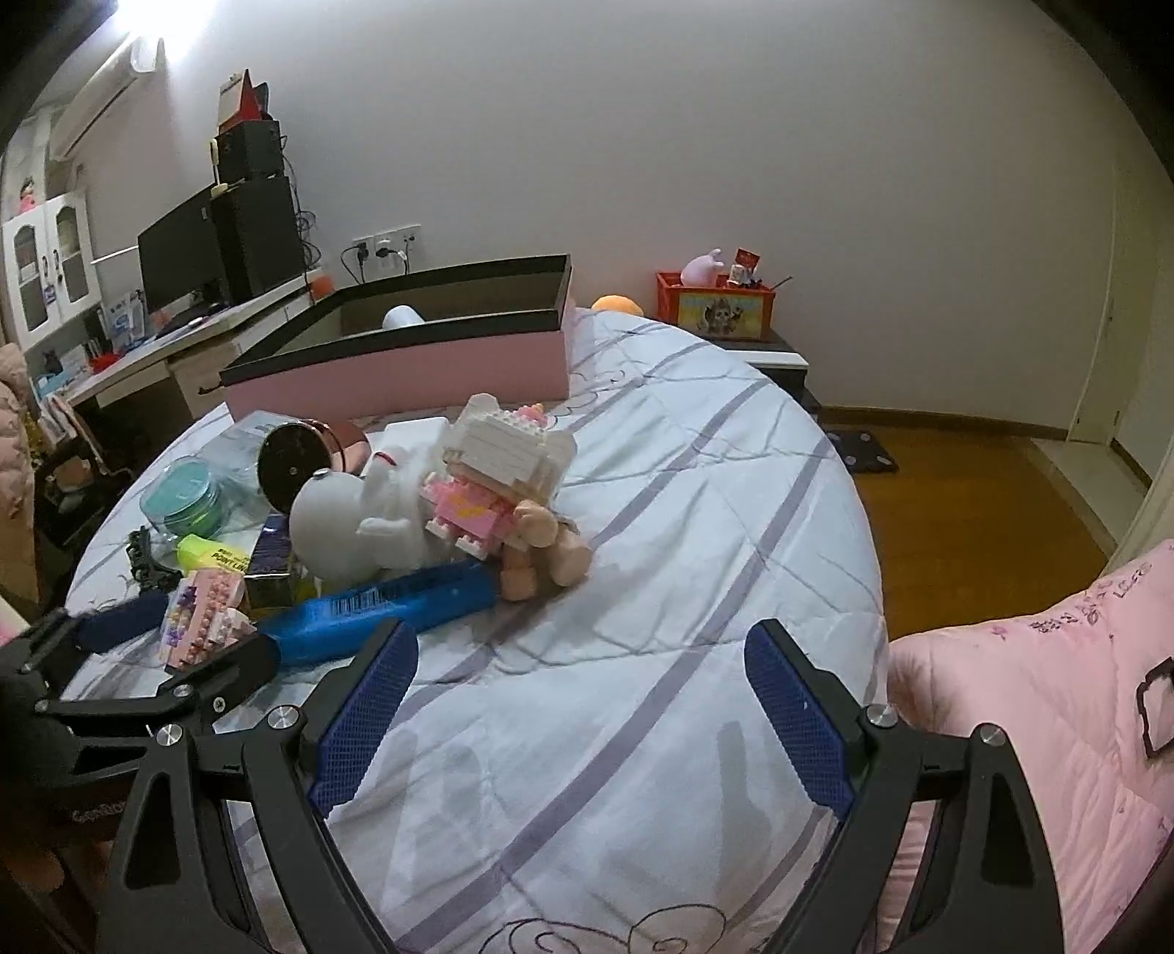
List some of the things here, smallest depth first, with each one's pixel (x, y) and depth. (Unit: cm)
- blue tube: [314, 631], 13.8 cm
- pink building block toy: [505, 470], 14.2 cm
- white figurine: [346, 529], 15.3 cm
- pink box: [495, 328], 25.6 cm
- black speaker: [259, 241], 89.8 cm
- orange ball: [618, 303], 109.1 cm
- red toy box: [723, 311], 114.5 cm

